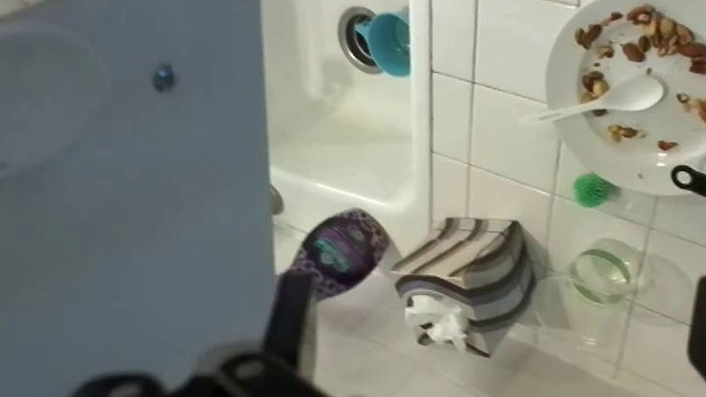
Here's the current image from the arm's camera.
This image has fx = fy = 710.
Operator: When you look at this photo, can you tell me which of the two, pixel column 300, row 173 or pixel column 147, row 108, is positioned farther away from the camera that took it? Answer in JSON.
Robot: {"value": "pixel column 300, row 173"}
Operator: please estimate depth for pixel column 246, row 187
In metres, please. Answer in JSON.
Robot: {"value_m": 0.290}
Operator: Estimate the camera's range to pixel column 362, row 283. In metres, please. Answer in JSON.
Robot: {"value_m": 1.094}
